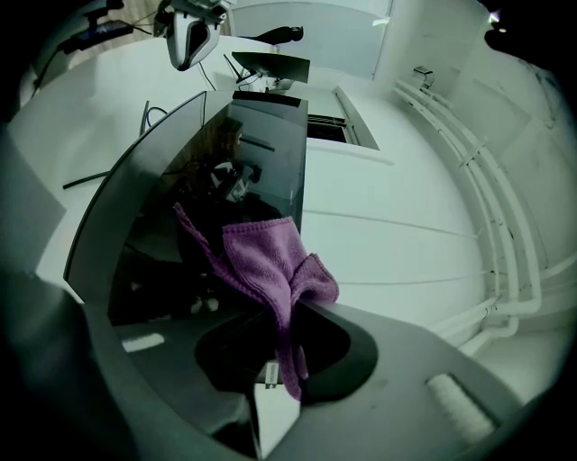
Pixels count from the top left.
(1) Less than 800 millimetres from the camera: is that where the spot at 355,130 is?
a) Yes
b) No
Solution: b
(2) Of the spot at 384,219 and the spot at 254,193, which sits deeper in the scene?
a) the spot at 254,193
b) the spot at 384,219
Solution: b
(3) What is the depth value of the spot at 386,202?
a) 1768 millimetres
b) 653 millimetres
c) 397 millimetres
d) 1075 millimetres
Solution: b
(4) Please report the distance between the lens and the spot at 313,242.
a) 563 millimetres
b) 280 millimetres
Solution: a
(5) Give the depth of the spot at 357,163 relative to the camera.
a) 3102 millimetres
b) 1543 millimetres
c) 767 millimetres
d) 6237 millimetres
Solution: c
